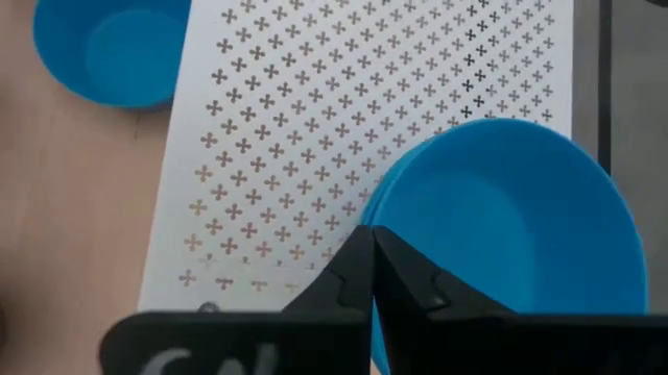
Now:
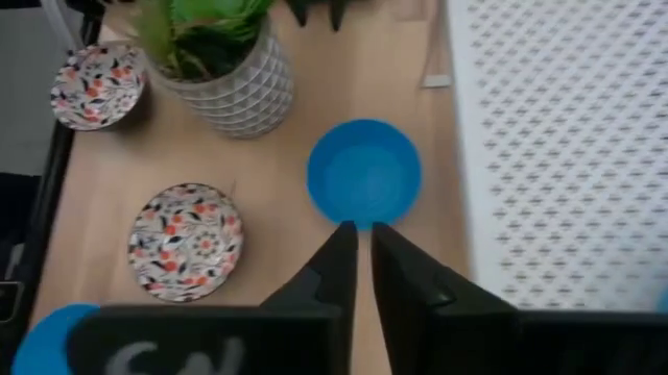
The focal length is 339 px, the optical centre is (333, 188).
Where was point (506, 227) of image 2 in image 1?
[225, 97]
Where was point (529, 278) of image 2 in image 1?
[236, 164]
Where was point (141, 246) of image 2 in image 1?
out of view
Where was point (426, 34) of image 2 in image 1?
out of view
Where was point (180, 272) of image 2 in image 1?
out of view
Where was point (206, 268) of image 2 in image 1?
out of view
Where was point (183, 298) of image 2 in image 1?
out of view
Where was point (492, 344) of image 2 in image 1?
on the gripper
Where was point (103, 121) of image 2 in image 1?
out of view
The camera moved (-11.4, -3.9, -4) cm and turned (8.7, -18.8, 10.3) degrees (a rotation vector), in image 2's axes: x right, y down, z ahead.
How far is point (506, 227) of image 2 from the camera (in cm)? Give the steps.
Match in image 1: (225, 97)
Lens distortion: small
With the camera's turn undone = (225, 97) rotated by (-8.7, 18.8, -10.3) degrees = (332, 163)
Disparity in x = 332 − 506 = -174 px
Pixels from centre = 332 − 333 = -1 px
Depth = (focal length × move right − pixels from centre × move ahead) / disparity = (339 × (-11.4) − (-1) × (-4)) / (-174) = (-3864.6 − 4) / (-174) = -3868.6 / (-174) = 22.2 cm
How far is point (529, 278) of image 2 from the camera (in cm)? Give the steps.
Match in image 1: (236, 164)
Lens distortion: small
With the camera's turn undone = (236, 164) rotated by (-8.7, 18.8, -10.3) degrees = (351, 223)
Disparity in x = 351 − 529 = -178 px
Pixels from centre = 351 − 333 = 18 px
Depth = (focal length × move right − pixels from centre × move ahead) / disparity = (339 × (-11.4) − 18 × (-4)) / (-178) = (-3864.6 − (-72)) / (-178) = -3792.6 / (-178) = 21.3 cm
